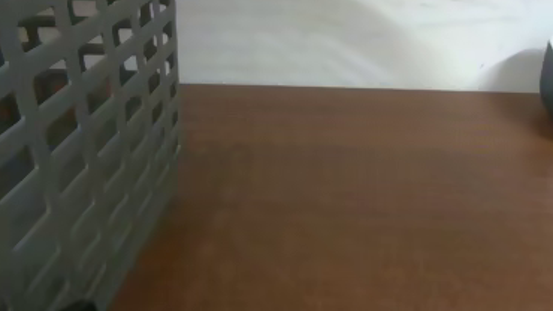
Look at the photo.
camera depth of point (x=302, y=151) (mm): 485
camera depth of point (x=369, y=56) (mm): 597
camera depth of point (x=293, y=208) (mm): 405
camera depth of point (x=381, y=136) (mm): 500
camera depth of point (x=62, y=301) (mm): 259
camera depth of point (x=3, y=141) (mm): 202
